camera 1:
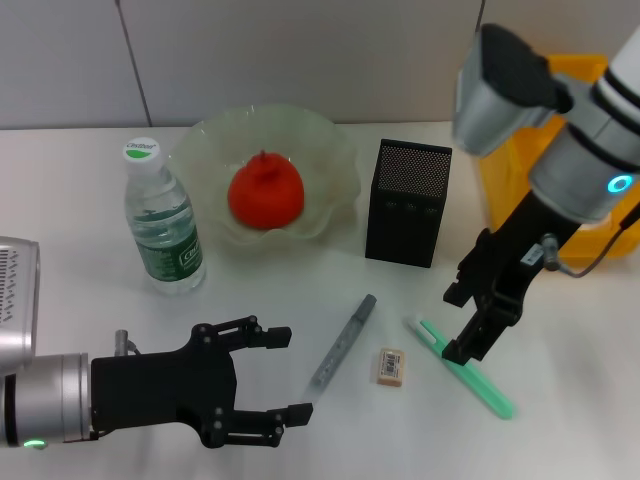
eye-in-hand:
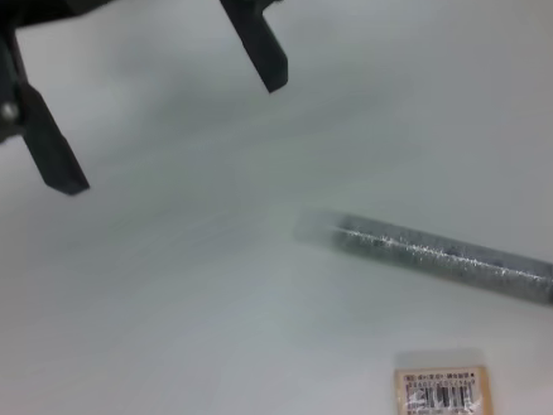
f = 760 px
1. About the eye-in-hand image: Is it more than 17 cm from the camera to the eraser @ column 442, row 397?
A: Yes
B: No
A: Yes
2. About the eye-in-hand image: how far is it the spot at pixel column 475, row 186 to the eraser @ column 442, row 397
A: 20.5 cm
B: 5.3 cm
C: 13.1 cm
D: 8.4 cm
D: 8.4 cm
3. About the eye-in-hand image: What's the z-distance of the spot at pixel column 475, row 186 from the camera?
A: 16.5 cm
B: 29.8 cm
B: 29.8 cm
